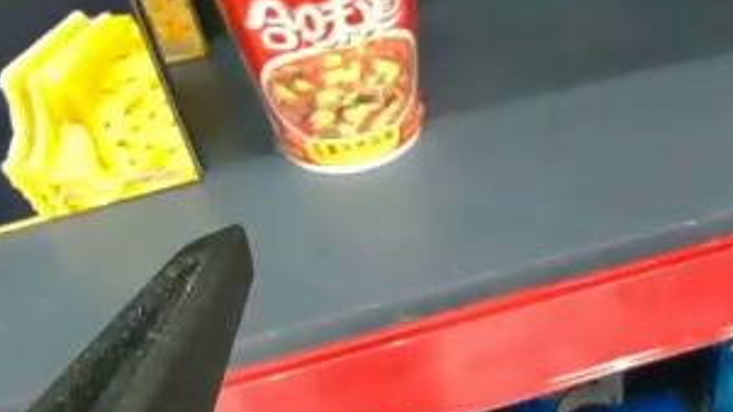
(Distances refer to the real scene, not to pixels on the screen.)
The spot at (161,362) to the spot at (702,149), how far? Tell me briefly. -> It's about 30.0 centimeters.
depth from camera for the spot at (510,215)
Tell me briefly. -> Approximately 32.5 centimeters.
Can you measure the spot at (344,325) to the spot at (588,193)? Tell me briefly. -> 11.7 centimeters or so.
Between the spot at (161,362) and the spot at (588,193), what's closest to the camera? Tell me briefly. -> Pretty sure it's the spot at (161,362).
